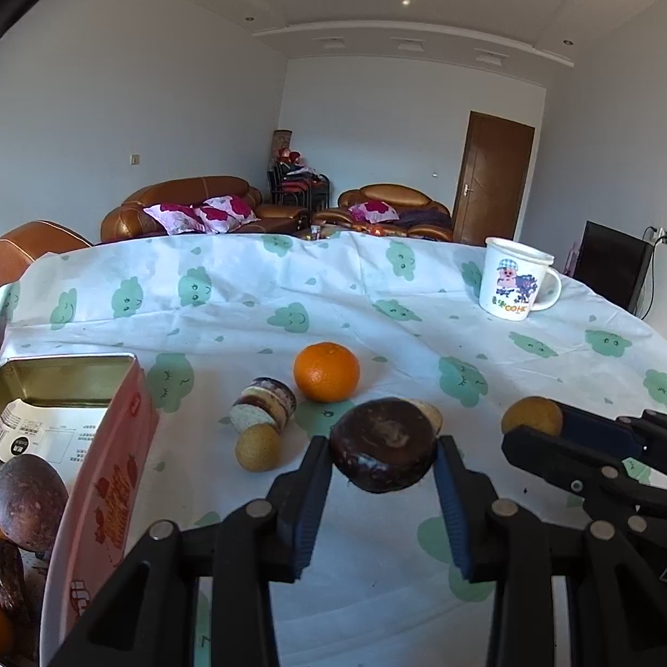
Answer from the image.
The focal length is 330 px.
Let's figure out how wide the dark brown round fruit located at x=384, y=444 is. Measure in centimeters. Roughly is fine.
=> roughly 4 cm
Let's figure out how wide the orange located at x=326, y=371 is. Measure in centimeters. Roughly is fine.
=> roughly 5 cm
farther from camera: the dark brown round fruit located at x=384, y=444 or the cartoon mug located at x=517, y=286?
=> It's the cartoon mug.
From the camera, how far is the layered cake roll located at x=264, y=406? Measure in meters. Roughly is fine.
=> 0.18 m, roughly.
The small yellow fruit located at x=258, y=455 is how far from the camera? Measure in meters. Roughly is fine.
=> About 0.16 m.
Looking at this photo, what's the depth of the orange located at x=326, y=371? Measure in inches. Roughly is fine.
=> The camera is 9 in from the orange located at x=326, y=371.
